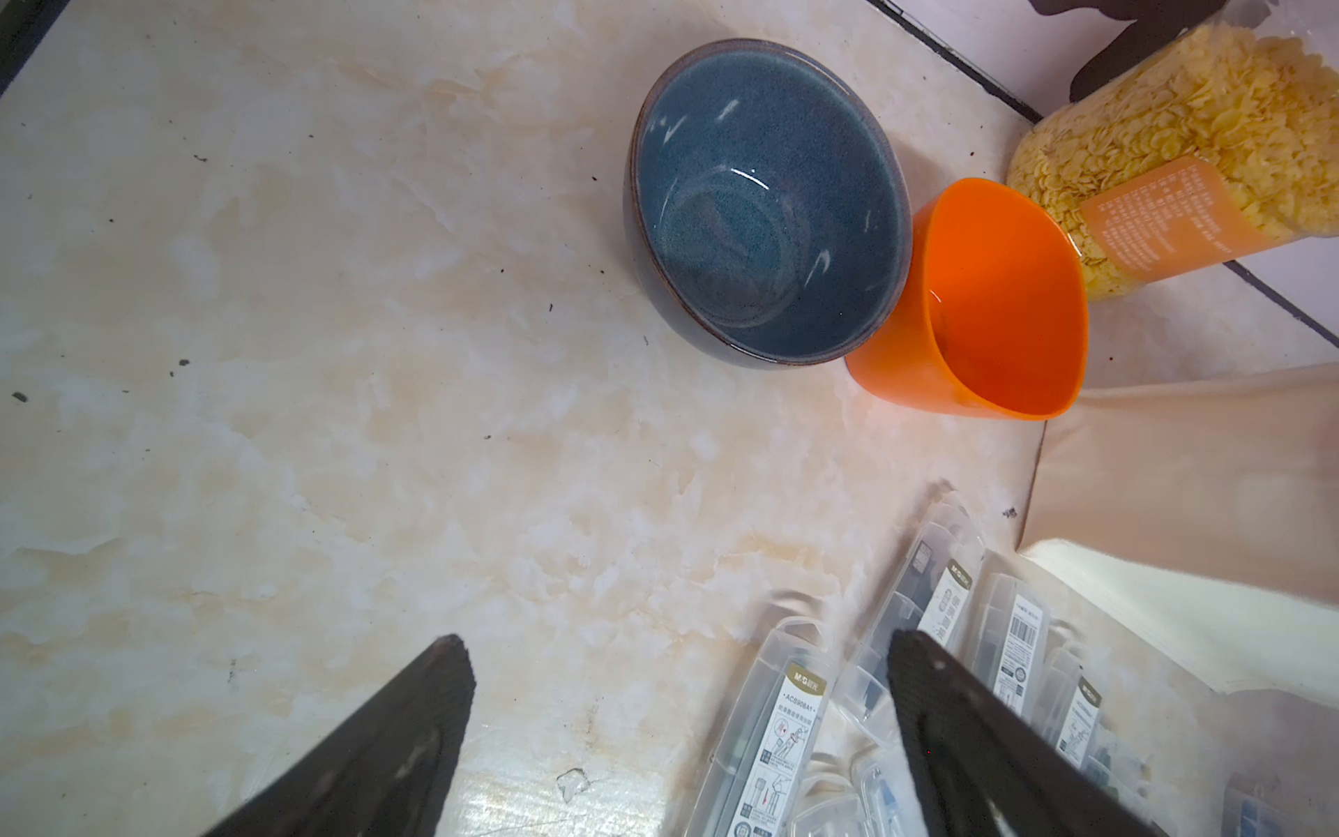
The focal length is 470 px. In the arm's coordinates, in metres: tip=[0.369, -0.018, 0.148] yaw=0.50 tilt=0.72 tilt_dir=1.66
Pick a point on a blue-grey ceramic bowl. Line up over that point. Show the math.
Blue-grey ceramic bowl: pixel (764, 196)
Going straight down, the gripper lands at: (582, 569)
Offset right in the image: about 0.093 m
Offset up in the image: about 0.186 m
Image right, in the arm's axes = (cos(yaw), sin(yaw)) = (cos(0.50), sin(0.50)) = (0.878, 0.479)
Image up, in the arm's axes = (-sin(yaw), cos(yaw)) = (-0.479, 0.878)
Move = offset right * image right + offset up * image up = 0.093 * (0.878, 0.479) + 0.186 * (-0.479, 0.878) = (-0.007, 0.208) m
Goal = tip + move = (0.369, -0.018) + (-0.007, 0.208) = (0.362, 0.190) m
Length of the move = sqrt((-0.007)^2 + 0.208^2) = 0.208 m
Lined up before moving (within 0.02 m)? 0.208 >= 0.02, so no
